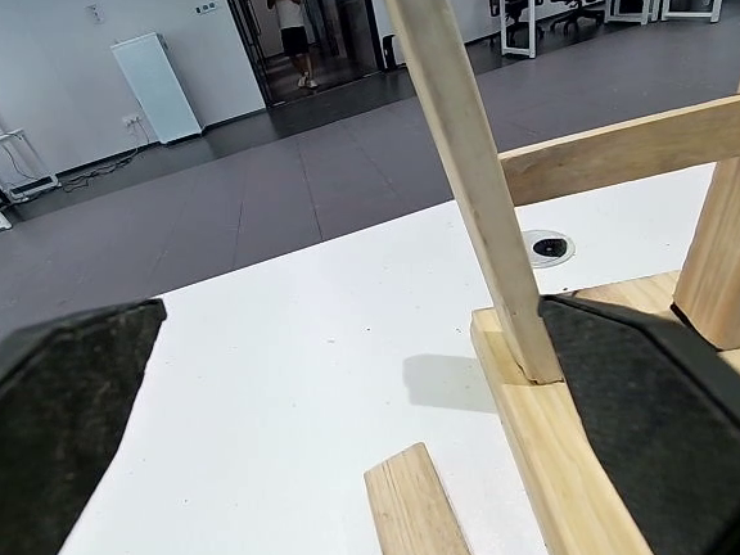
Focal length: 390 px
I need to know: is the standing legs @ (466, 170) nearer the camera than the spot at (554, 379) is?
yes
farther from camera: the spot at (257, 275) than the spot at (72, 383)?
yes
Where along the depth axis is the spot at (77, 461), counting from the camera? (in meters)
approximately 0.07 m
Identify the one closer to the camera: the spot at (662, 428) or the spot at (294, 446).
the spot at (662, 428)
